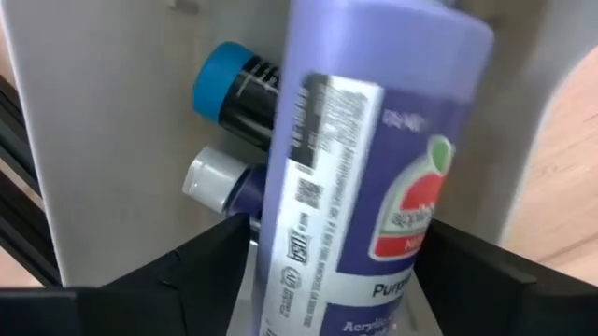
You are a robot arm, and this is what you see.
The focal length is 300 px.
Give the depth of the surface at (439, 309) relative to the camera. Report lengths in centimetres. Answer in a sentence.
Looking through the camera, the surface at (439, 309) is about 8.5 centimetres away.
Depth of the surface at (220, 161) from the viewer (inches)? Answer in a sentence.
The distance between the lens and the surface at (220, 161) is 4.5 inches.
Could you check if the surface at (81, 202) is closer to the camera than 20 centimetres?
Yes.
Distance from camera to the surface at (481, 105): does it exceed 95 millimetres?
Yes.
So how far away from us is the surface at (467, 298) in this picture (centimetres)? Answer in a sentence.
The depth of the surface at (467, 298) is 7.3 centimetres.
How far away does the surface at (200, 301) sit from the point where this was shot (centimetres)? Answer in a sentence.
The distance from the camera to the surface at (200, 301) is 6.7 centimetres.
